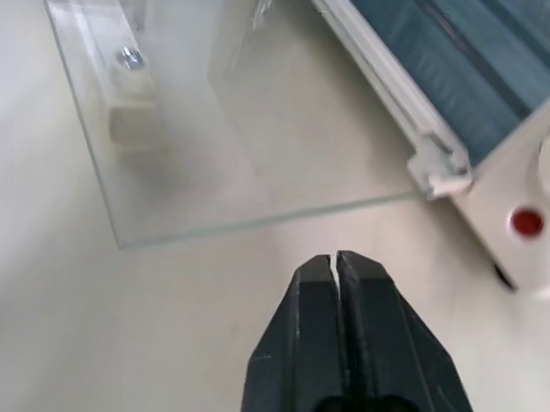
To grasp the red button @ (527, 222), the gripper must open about 1.3 cm.
